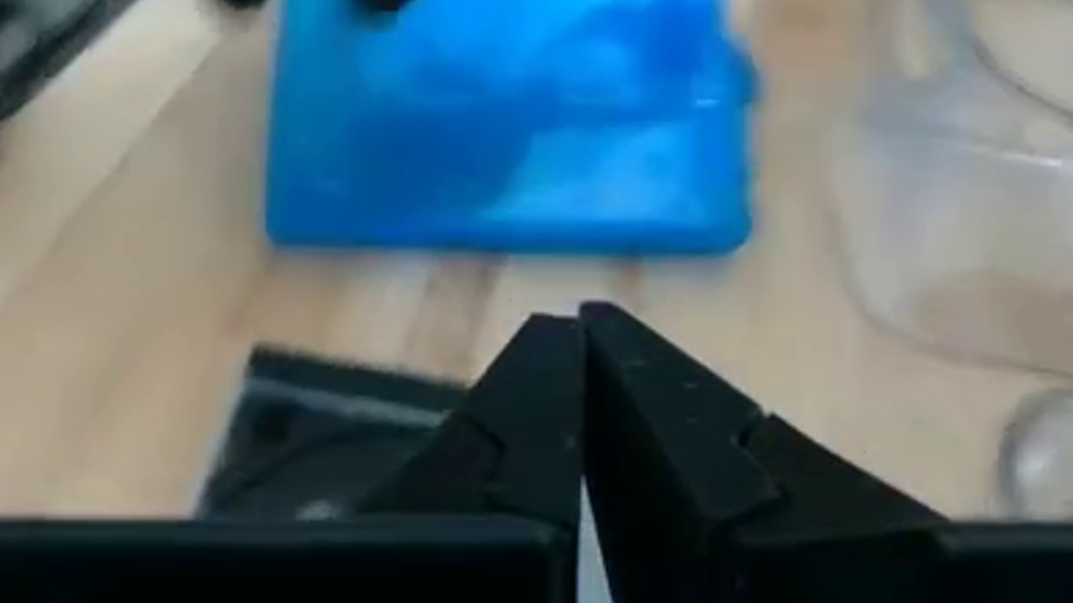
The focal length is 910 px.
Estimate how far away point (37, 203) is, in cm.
29.4
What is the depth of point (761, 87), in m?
0.42
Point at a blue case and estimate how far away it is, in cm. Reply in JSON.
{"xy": [515, 120], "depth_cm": 33.5}
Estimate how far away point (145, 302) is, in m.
0.27
